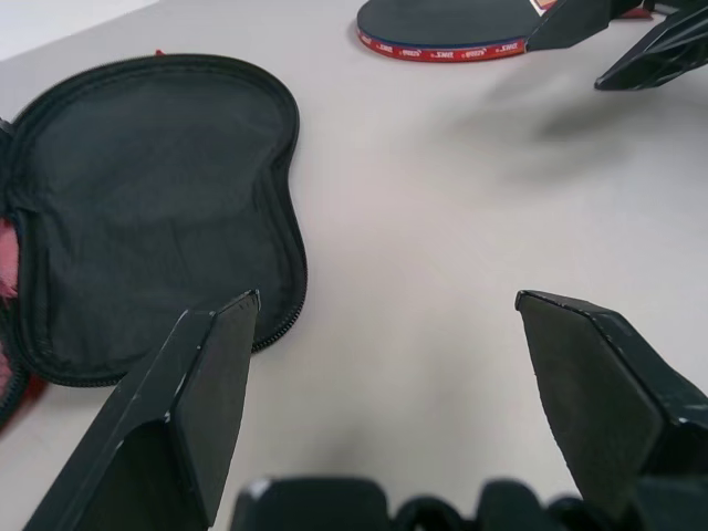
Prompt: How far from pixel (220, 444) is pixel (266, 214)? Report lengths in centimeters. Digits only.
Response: 17

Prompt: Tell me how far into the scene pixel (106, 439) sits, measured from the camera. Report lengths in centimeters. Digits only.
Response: 6

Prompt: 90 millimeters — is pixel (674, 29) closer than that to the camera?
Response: Nope

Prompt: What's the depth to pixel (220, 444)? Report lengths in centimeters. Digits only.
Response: 7

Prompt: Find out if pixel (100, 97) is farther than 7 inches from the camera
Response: Yep

